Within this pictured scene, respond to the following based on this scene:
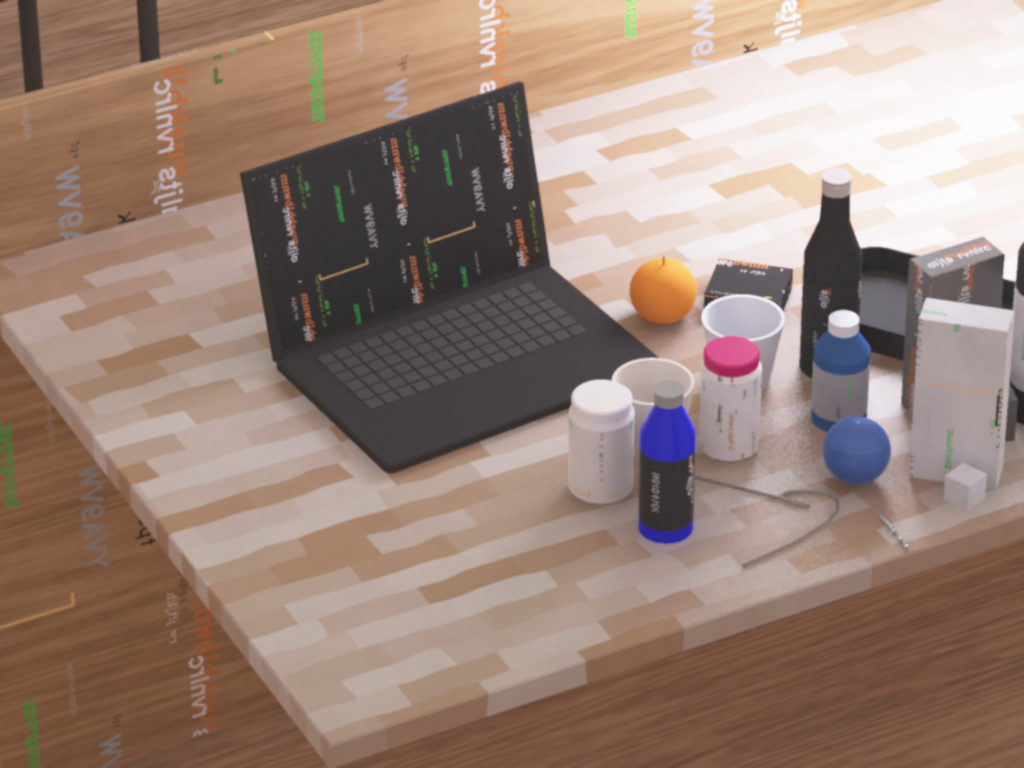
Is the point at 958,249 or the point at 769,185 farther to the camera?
the point at 769,185

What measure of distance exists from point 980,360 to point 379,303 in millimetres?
670

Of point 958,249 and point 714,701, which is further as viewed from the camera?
point 714,701

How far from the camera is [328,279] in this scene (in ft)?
14.321

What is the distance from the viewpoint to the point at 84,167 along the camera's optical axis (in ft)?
14.875

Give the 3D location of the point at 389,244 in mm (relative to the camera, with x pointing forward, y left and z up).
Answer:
(4393, 128, 146)

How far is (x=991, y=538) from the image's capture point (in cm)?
414.6

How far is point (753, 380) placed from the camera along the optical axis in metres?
4.174

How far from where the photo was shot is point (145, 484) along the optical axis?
4.200 m

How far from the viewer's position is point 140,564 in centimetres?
485.7

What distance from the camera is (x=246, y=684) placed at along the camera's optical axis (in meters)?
5.032

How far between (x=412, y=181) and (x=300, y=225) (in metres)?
0.136

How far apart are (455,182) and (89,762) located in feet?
3.184

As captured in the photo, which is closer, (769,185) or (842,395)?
(842,395)

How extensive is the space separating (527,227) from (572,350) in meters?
0.176

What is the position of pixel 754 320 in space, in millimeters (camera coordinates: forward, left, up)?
(4346, -250, 66)

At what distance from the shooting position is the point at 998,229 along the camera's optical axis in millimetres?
4583
